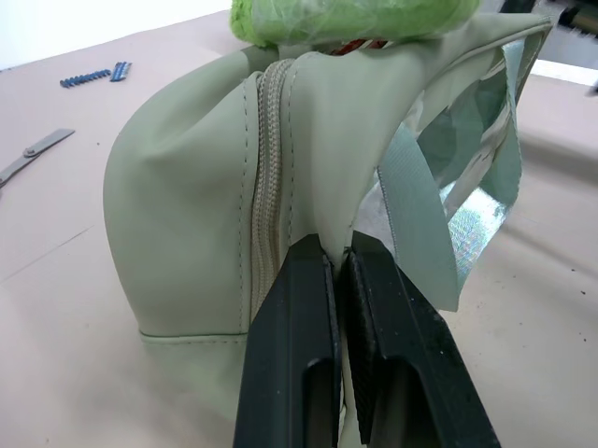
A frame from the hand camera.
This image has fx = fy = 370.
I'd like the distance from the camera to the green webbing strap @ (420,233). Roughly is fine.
It's roughly 0.12 m from the lens.
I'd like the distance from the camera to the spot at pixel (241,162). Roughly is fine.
It's roughly 0.10 m from the lens.
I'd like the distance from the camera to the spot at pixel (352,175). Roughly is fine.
It's roughly 0.09 m from the lens.
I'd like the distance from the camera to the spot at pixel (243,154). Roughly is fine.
It's roughly 0.10 m from the lens.
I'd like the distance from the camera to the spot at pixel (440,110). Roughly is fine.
It's roughly 0.14 m from the lens.
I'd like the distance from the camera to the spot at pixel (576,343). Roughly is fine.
It's roughly 0.20 m from the lens.
